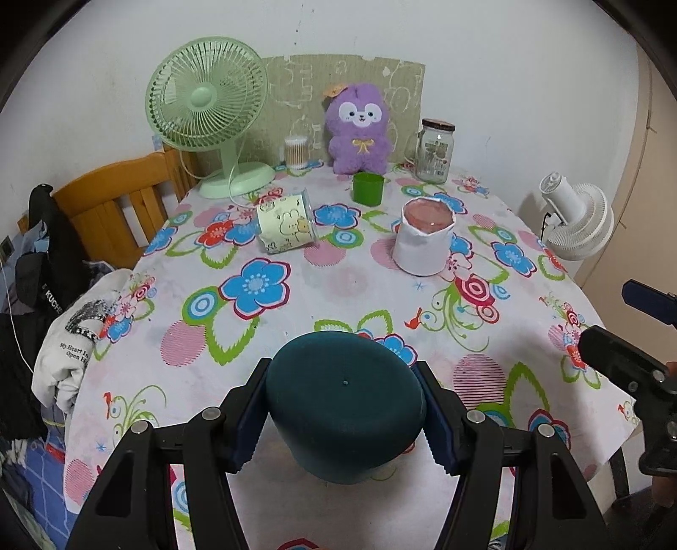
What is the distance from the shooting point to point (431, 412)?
8.4cm

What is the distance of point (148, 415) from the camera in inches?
6.65

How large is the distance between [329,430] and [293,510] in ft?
0.417

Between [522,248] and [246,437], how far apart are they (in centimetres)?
45.8

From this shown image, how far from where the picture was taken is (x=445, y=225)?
0.250 meters

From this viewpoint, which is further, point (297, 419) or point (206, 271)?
point (206, 271)

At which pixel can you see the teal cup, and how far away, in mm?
(344, 401), 81 mm

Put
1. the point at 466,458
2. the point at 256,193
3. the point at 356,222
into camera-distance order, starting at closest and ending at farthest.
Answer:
the point at 466,458 → the point at 356,222 → the point at 256,193

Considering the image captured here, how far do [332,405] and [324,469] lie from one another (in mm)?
33

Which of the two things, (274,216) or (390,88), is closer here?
(274,216)

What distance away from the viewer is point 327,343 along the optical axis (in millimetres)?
102

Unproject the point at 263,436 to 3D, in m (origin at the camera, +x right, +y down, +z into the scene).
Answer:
(-0.059, 0.108, 0.173)

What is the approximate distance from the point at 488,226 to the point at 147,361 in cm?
53.3

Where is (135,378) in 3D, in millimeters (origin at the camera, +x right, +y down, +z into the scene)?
(-207, 84, 191)

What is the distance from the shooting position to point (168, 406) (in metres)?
0.179

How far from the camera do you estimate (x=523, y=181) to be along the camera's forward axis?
0.649 meters

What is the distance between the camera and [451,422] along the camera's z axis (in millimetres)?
73

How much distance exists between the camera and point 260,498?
0.451 ft
